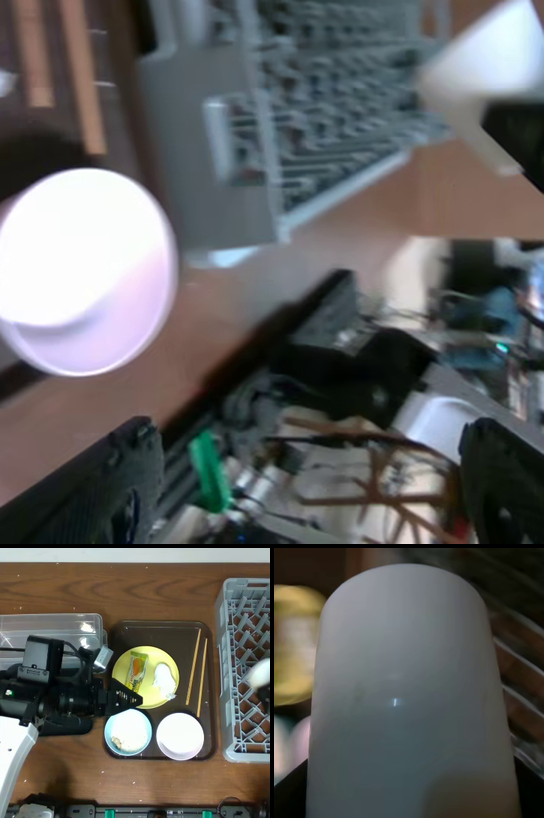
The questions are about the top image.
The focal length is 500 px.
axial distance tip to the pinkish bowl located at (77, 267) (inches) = 9
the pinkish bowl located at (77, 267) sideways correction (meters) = left 0.15
